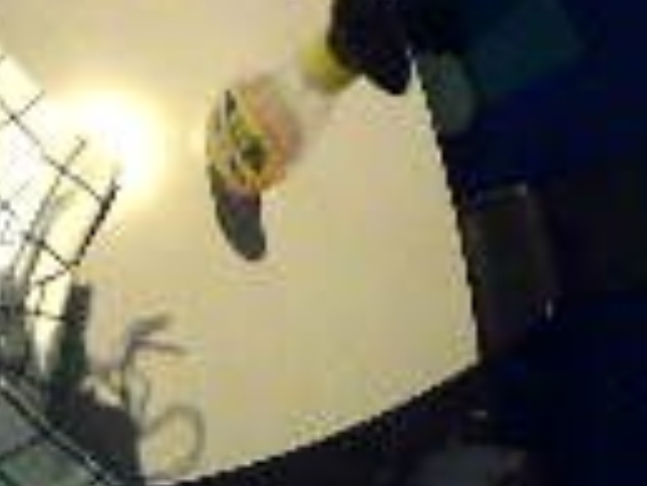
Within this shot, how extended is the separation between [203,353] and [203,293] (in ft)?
0.174

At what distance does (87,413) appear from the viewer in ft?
0.859

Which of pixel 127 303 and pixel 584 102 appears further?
pixel 584 102

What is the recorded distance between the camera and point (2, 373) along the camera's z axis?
0.698 ft

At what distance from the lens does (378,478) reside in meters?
1.524

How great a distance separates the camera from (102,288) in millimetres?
279

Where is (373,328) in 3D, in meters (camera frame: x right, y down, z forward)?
(0.056, 0.094, 0.421)

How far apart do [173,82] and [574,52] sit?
134.8cm

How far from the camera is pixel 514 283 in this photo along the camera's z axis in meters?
1.230

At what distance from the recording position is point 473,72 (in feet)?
4.617

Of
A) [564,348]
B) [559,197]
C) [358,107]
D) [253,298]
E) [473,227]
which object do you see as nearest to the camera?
[253,298]

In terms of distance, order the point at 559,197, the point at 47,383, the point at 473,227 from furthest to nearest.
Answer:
the point at 559,197 → the point at 473,227 → the point at 47,383

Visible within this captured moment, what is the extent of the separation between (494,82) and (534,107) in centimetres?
19.4

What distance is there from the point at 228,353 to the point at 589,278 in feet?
4.688

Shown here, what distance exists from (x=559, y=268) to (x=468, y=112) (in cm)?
69.1

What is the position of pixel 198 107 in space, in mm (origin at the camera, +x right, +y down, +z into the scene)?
(-122, -131, 339)

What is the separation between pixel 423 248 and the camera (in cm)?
47.8

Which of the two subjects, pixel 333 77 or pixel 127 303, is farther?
pixel 127 303

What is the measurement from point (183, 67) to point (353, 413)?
40.1 centimetres

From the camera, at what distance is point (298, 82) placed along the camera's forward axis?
20.8 cm

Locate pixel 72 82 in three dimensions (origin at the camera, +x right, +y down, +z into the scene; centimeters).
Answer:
(-22.8, -13.9, 27.3)

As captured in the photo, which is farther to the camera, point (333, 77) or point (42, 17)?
point (42, 17)

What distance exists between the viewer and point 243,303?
344mm
